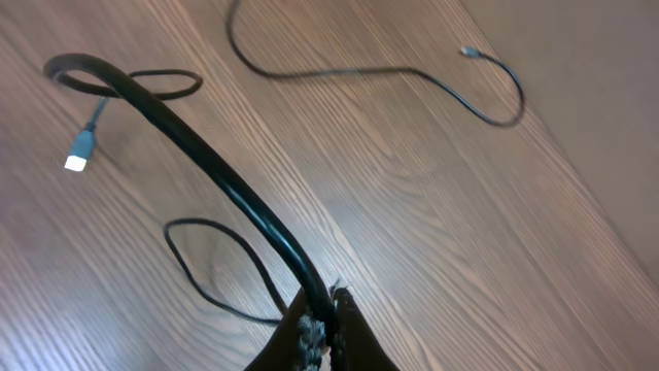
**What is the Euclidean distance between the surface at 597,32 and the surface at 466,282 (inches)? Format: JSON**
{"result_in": 14.2}

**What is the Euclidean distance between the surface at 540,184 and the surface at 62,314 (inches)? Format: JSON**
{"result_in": 25.0}

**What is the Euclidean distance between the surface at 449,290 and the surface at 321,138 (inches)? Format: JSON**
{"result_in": 10.4}

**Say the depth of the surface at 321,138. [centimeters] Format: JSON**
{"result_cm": 43.2}

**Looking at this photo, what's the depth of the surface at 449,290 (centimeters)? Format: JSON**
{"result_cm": 44.8}

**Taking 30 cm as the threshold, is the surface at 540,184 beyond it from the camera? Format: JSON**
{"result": true}

